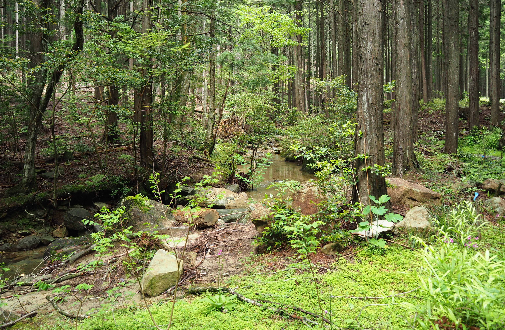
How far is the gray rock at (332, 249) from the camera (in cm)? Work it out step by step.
Opposite edges: (321, 251), (343, 246)
Actual size ≈ 35.0 cm
Size in the image = √((343 - 321)² + (251 - 246)²) = 23 px
Focal length ≈ 290 px
Distance from the camera = focal length × actual size / size in the image = 290 × 35.0 / 23 = 441.3 cm
